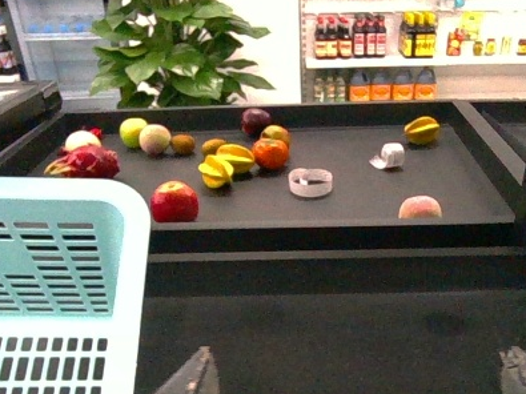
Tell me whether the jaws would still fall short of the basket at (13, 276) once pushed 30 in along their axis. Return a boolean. false
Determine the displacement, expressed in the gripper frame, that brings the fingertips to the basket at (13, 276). 10.0 in to the left; 7.0 in down; 11.6 in forward
